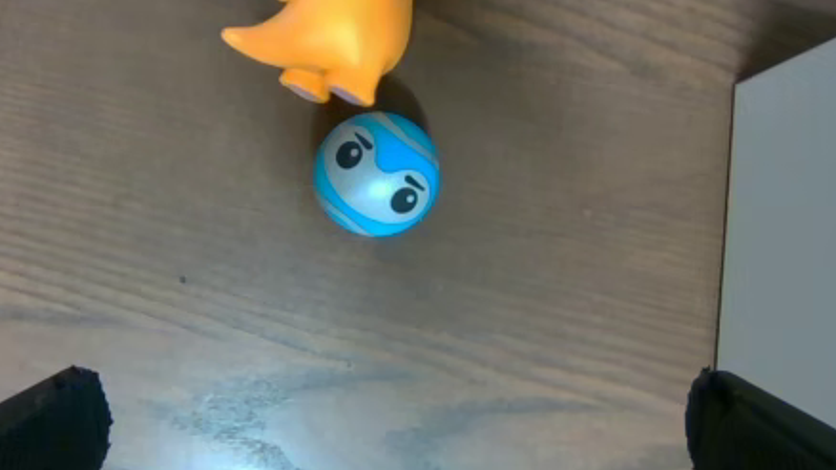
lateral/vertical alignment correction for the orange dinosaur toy left 0.025 m / up 0.009 m
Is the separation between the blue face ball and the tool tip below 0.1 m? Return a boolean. false
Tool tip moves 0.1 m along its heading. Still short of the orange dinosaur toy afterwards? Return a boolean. true
